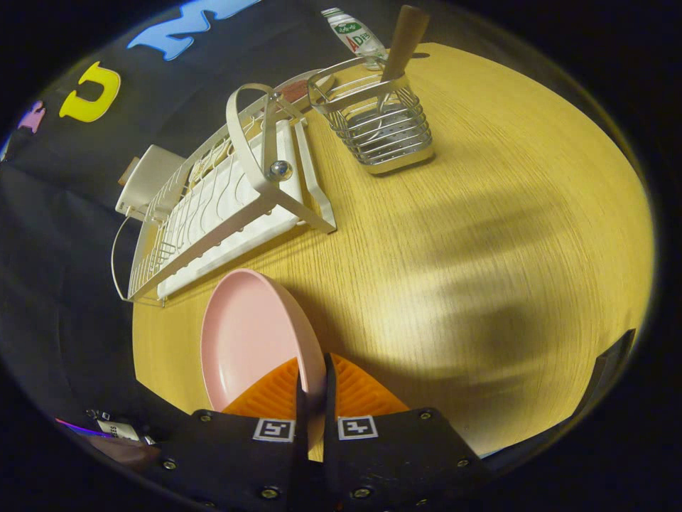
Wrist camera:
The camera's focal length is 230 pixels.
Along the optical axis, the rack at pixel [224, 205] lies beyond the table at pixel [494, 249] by 18.2 centimetres.
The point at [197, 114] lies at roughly 45.1 centimetres from the camera.
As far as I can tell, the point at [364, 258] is 17.5 centimetres from the camera.
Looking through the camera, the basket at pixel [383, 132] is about 16.4 centimetres away.
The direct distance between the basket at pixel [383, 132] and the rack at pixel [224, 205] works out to 25.9 centimetres.
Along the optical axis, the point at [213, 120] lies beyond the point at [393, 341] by 35.3 centimetres.
